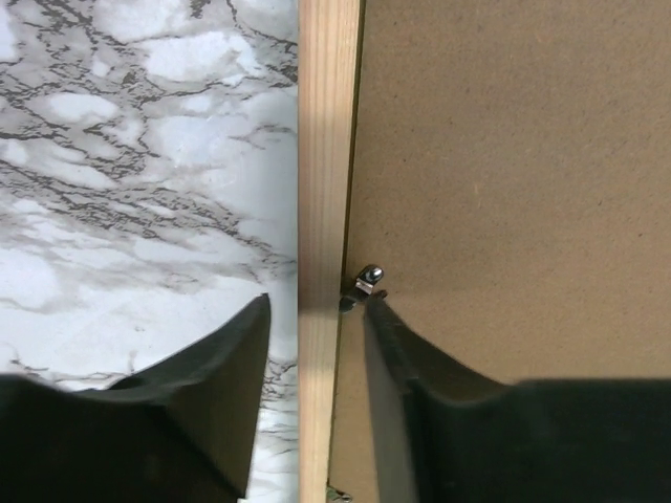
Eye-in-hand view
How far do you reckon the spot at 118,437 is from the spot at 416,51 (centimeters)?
About 11.2 centimeters
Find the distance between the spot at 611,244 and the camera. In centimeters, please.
About 14.6 centimeters
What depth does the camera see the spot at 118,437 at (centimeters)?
About 3.1 centimeters
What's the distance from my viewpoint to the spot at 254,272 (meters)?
About 0.163 meters
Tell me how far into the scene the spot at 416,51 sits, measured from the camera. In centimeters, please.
About 11.0 centimeters
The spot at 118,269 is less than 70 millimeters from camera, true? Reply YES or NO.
NO
